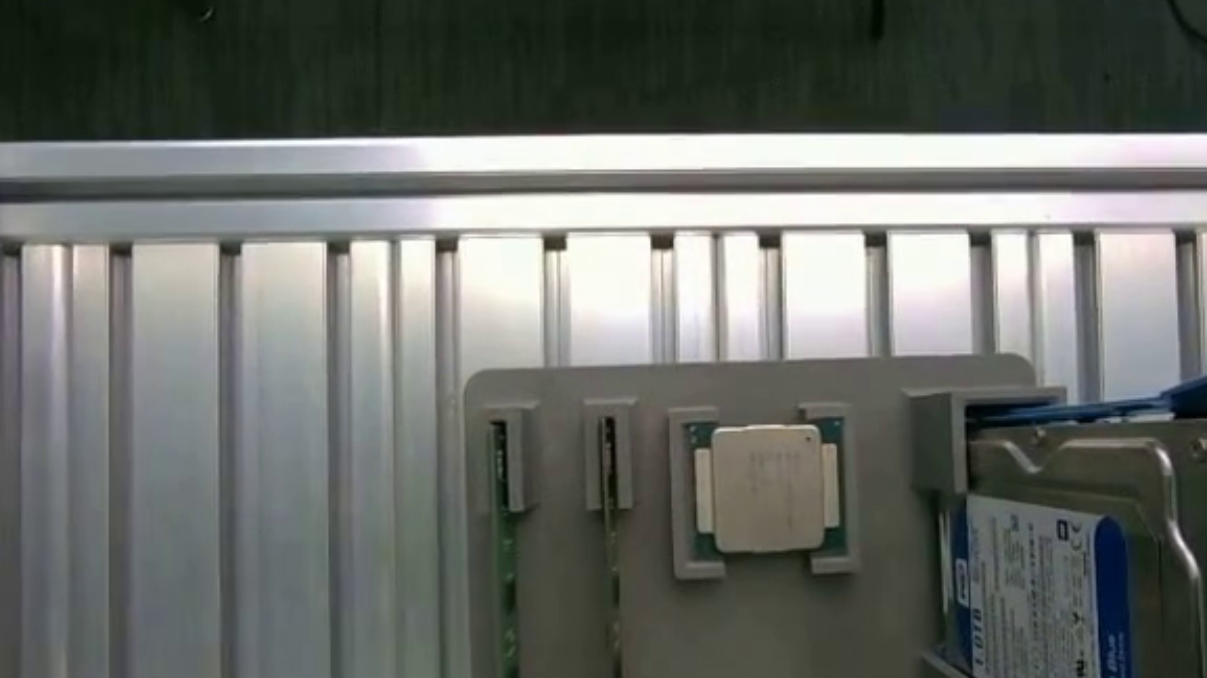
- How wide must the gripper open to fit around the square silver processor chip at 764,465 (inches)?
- Roughly 1.5 inches.
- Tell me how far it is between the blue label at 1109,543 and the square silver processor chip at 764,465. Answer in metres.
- Approximately 0.118 metres.
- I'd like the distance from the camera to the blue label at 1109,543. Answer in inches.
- I'd say 7.3 inches.
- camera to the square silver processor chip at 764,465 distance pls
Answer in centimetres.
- Looks like 28.3 centimetres.
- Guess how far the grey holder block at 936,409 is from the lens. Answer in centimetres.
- 27.5 centimetres, roughly.
